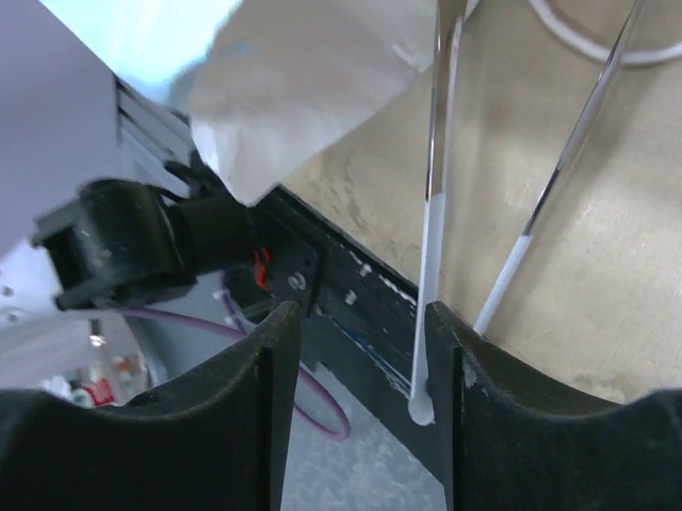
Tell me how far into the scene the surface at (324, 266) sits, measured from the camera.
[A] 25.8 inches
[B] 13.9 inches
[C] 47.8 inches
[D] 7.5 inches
B
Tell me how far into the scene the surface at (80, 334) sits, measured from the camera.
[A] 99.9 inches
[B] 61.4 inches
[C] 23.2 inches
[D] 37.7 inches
D
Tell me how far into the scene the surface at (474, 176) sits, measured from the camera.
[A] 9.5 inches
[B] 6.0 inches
A
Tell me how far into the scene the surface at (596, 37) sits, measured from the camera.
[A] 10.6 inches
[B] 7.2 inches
B
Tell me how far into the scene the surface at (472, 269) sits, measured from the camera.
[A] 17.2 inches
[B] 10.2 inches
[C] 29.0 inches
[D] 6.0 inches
B
